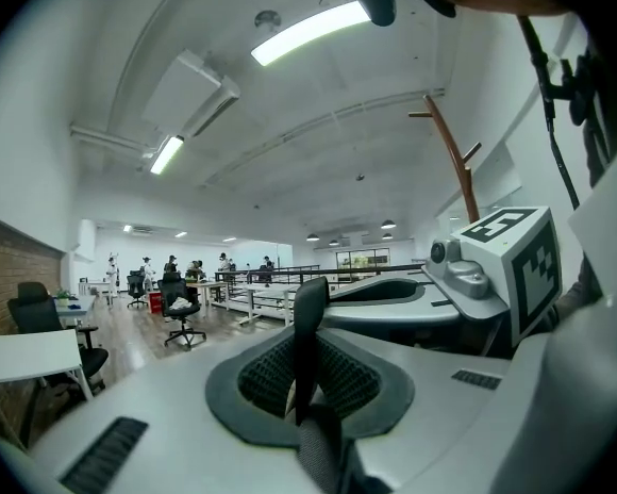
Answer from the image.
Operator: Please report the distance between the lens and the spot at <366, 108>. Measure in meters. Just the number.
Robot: 1.87
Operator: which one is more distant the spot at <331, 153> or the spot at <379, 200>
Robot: spot at <379, 200>
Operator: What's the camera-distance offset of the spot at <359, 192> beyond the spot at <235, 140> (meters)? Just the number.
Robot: 2.70
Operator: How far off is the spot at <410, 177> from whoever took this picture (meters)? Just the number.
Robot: 4.27
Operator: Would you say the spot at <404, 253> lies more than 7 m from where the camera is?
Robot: no
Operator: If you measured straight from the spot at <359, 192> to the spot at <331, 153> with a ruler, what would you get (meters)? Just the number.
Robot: 2.17
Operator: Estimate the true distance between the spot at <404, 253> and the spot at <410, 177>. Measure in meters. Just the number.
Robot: 2.56
